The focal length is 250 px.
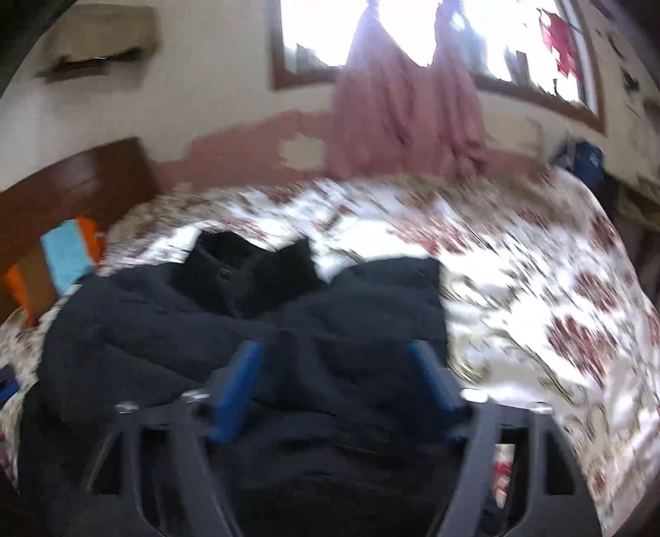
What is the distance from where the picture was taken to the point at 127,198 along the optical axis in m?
0.994

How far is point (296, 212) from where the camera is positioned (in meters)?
0.731

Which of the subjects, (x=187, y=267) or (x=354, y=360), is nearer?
(x=354, y=360)

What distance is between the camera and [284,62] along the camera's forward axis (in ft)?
2.685

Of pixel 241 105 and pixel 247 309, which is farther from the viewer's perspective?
pixel 241 105

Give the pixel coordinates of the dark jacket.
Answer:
(248, 331)

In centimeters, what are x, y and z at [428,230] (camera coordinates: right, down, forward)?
(15.5, -7.8, 38.0)

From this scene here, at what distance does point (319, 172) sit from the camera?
3.541 feet

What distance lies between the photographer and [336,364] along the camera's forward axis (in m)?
0.154

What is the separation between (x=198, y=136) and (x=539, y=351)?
150.6cm

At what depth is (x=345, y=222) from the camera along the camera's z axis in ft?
1.672

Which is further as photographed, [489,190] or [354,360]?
[489,190]

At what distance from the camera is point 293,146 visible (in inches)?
40.69

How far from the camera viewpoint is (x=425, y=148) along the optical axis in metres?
0.868

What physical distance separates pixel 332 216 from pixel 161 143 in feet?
4.064

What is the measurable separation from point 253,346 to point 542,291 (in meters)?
0.390

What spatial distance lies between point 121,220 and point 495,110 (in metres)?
1.837

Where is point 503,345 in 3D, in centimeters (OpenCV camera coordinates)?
(16.2, 6.3, 19.3)
